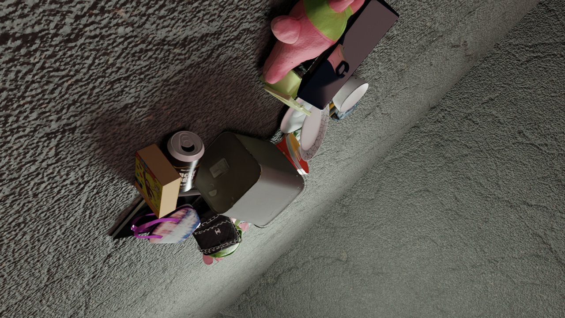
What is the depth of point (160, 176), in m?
0.77
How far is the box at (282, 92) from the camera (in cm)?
91.3
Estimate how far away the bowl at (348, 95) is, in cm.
119.3
